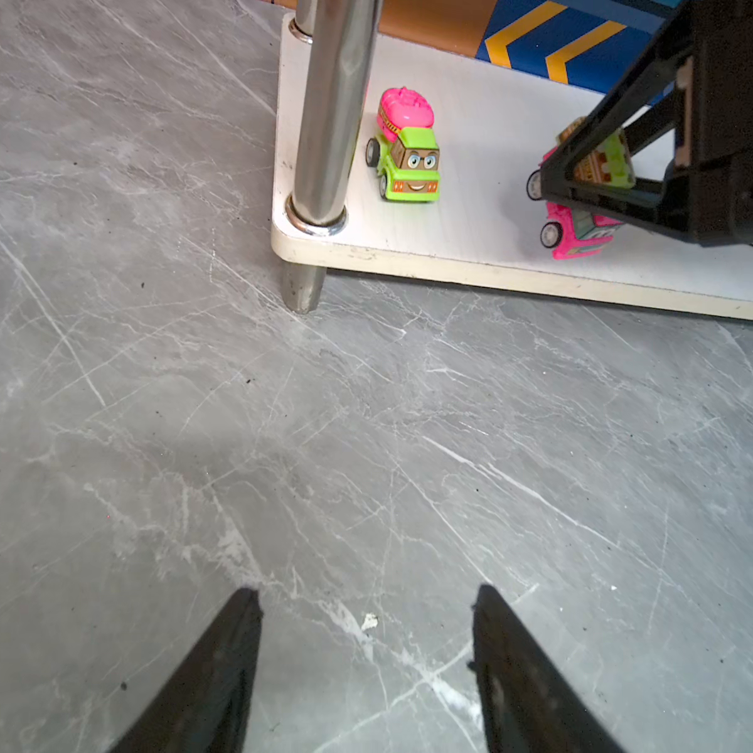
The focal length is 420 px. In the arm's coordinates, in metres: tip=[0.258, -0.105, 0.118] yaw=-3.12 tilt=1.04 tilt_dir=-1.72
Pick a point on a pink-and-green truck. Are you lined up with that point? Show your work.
Pink-and-green truck: at (579, 235)
Spot straight below the gripper: (303, 625)
Error right in the image: about 0.103 m
Error up in the image: about 0.145 m
Image right, in the arm's axes = (cos(yaw), sin(yaw)) = (cos(-3.12), sin(-3.12)) = (-1.000, -0.022)
Image up, in the arm's axes = (-sin(yaw), cos(yaw)) = (0.022, -1.000)
Move = error right * image right + error up * image up = 0.103 * (-1.000, -0.022) + 0.145 * (0.022, -1.000) = (-0.100, -0.147) m
Goal = tip + move = (0.258, -0.105) + (-0.100, -0.147) = (0.158, -0.252) m
Length of the move = sqrt((-0.100)^2 + (-0.147)^2) = 0.178 m
Lined up (within 0.02 m)? 0.178 >= 0.02, so no
